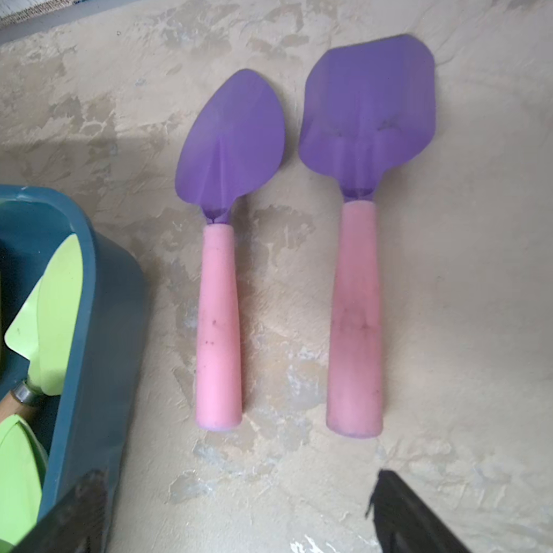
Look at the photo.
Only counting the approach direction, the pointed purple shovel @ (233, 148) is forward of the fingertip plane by 0.157m.
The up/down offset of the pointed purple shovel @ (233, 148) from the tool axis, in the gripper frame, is 0.064m up.
